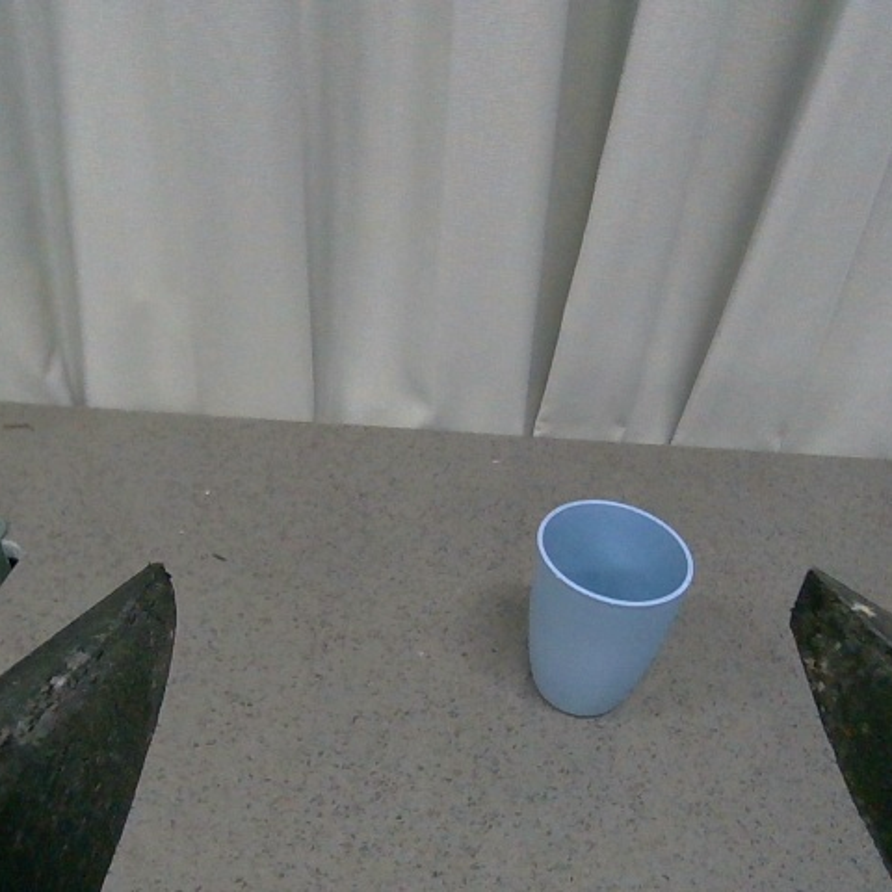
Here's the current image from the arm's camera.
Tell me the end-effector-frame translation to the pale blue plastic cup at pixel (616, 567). Right 4.4 in; down 7.9 in; forward 10.3 in.
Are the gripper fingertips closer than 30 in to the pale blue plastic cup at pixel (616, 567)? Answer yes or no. Yes.
